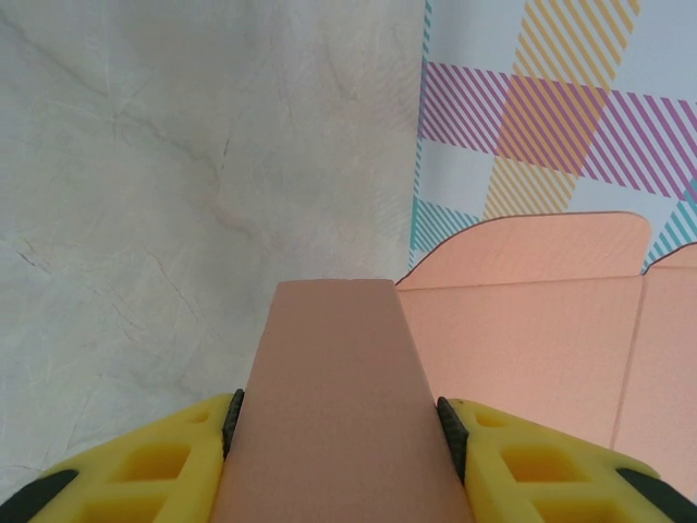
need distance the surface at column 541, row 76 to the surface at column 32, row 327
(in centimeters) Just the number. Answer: 43.6
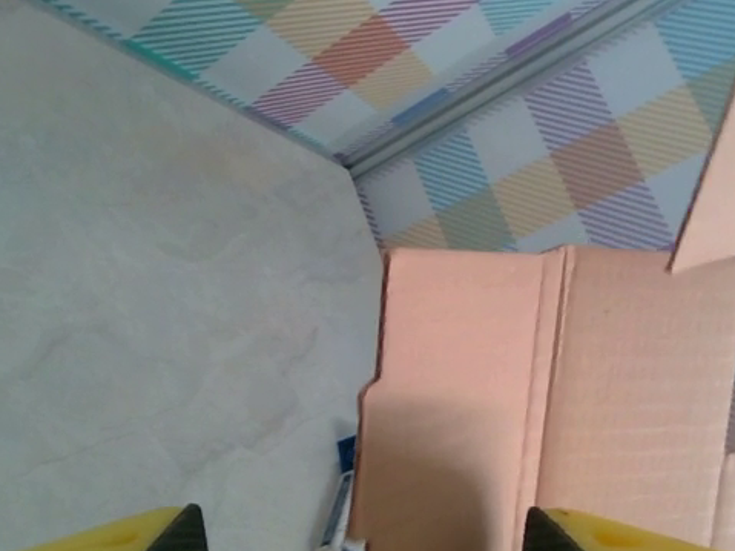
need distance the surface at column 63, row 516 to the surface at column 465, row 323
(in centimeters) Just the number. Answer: 27.0
